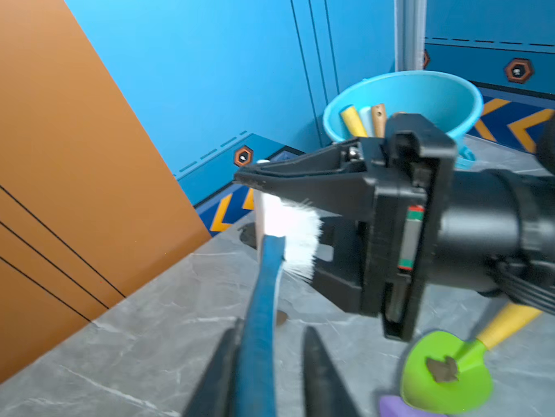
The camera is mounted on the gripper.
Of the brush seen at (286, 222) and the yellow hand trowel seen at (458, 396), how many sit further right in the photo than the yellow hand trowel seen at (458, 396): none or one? none
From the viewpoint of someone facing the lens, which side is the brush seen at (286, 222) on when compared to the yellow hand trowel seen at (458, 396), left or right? right
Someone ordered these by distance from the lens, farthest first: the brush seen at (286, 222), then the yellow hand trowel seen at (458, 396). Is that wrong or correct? wrong
